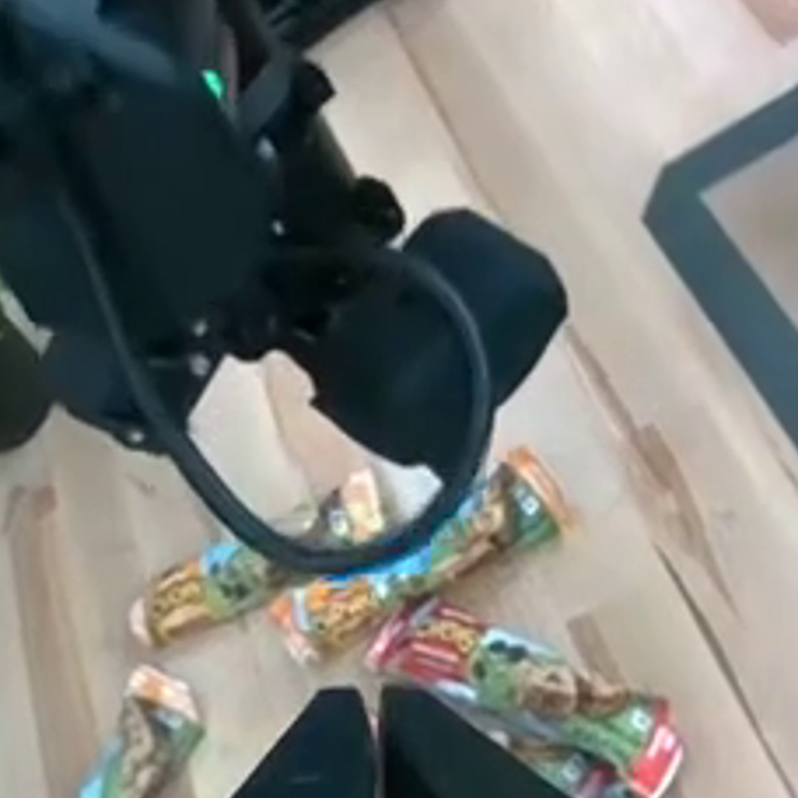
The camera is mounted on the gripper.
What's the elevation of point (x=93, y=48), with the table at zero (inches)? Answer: 11.9
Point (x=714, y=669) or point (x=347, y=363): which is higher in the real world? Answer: point (x=347, y=363)
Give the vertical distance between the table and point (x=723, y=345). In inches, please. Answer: 0.0
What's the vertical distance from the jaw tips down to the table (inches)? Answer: 12.5
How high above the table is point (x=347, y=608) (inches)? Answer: 1.0
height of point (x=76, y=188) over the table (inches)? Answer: 11.2
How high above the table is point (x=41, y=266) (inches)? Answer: 10.7
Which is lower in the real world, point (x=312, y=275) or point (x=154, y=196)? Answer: point (x=312, y=275)
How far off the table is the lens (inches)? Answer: 16.3
